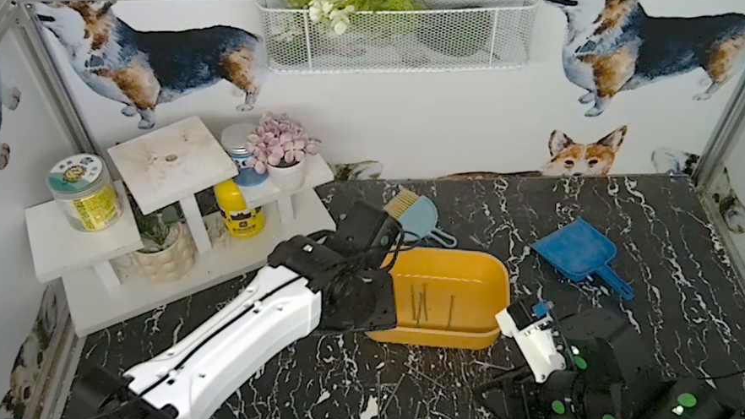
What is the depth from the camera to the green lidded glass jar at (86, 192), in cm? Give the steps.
Edges: (67, 154), (105, 231)
Physical size: about 12.3 cm
Size in the image = sqrt((105 - 67)^2 + (231 - 154)^2) = 86 px
Focal length: about 630 px
Depth = focal length * physical size / size in the image = 630 * 12.3 / 86 = 90.1 cm
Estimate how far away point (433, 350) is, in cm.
100.0
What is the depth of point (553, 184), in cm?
124.8
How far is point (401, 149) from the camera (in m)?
1.235
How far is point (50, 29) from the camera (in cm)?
101.2
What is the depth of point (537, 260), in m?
1.122
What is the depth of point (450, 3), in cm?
95.4
